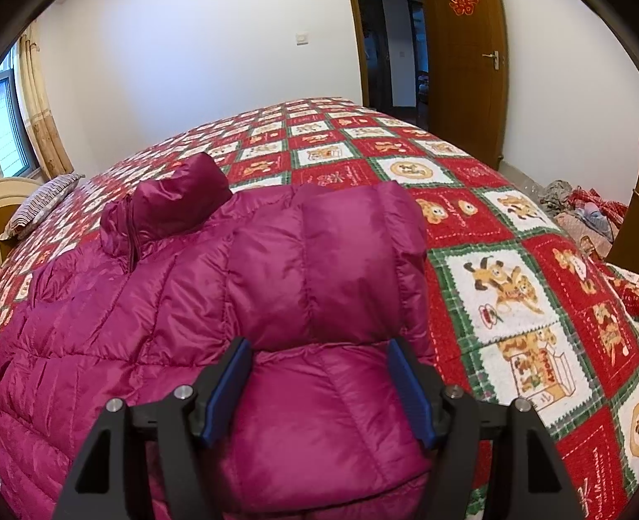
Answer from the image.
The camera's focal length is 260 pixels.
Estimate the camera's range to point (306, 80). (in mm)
About 1525 mm.

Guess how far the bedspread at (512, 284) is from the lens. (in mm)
Its depth is about 133 mm.

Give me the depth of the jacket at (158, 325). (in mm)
About 118 mm from the camera.

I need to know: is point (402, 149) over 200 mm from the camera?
yes

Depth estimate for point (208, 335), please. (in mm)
I'd estimate 115 mm.

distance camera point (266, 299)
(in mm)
The camera is 115 mm from point (266, 299).

